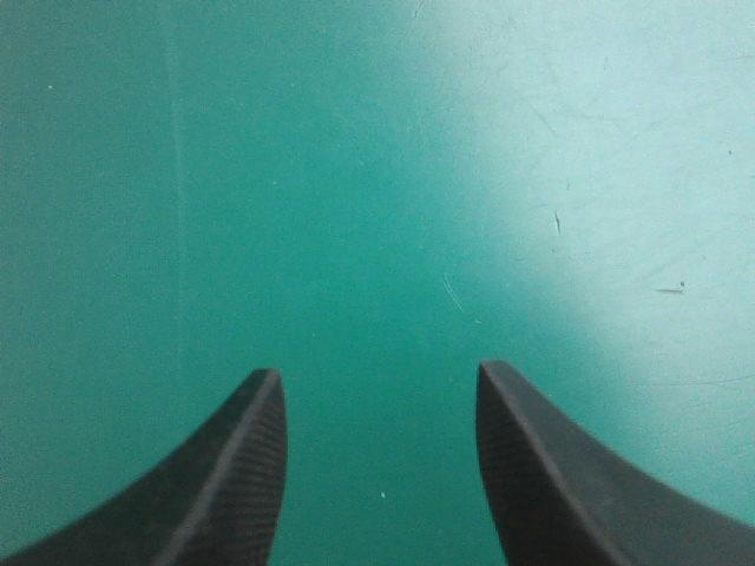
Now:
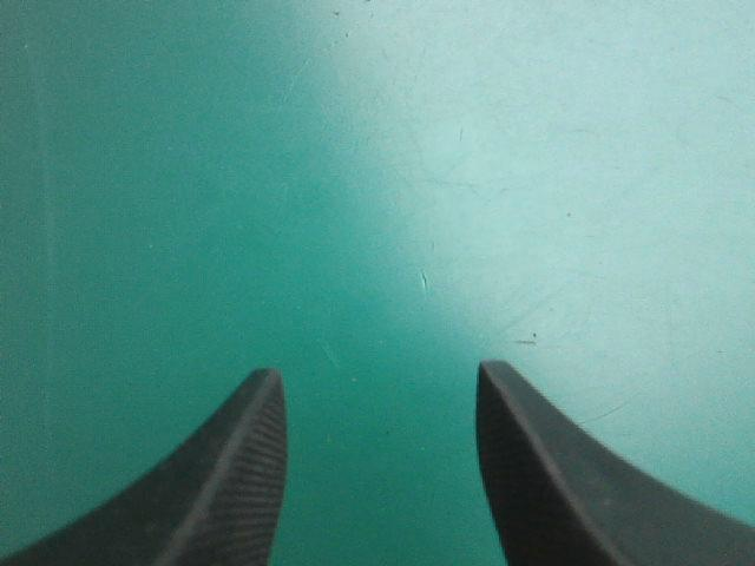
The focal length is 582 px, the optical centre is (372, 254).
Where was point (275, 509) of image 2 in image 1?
on the gripper
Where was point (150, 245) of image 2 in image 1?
[273, 182]
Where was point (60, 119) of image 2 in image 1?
[187, 56]
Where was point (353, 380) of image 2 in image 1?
[476, 323]
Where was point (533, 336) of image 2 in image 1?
[681, 285]
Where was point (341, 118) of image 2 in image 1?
[471, 48]
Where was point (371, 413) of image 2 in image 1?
[494, 357]
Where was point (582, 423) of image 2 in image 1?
[732, 380]
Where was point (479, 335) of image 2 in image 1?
[617, 282]
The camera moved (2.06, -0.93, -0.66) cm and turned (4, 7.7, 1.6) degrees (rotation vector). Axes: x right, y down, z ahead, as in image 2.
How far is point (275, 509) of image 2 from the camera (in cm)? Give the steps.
Same point in image 1: it moves with the camera, so can't triangulate
Depth by eye ≈ 11.0 cm
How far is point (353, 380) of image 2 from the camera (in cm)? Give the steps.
Same point in image 1: (476, 323)
Lens distortion: small
Without the rotation = (476, 323) rotated by (-4, -7.7, -1.6) degrees = (400, 361)
Parallax in x = 400 - 353 = 47 px
Pixels from centre = 400 - 372 = 28 px
Depth = (focal length × move right - pixels from centre × move ahead) / parallax = (582 × 2.06 - 28 × (-0.66)) / 47 = (1198.92 - (-18.48)) / 47 = 1217.4 / 47 = 25.9 cm
